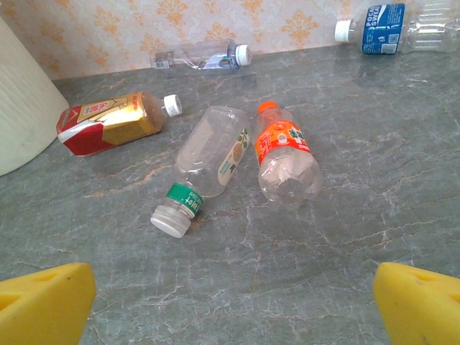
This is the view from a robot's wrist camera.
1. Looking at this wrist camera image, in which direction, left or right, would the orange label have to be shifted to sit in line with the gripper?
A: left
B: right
A: left
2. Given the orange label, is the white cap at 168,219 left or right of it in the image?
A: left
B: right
A: left
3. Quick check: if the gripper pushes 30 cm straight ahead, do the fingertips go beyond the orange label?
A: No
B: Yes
B: Yes
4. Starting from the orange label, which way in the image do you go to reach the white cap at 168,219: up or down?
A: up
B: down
B: down
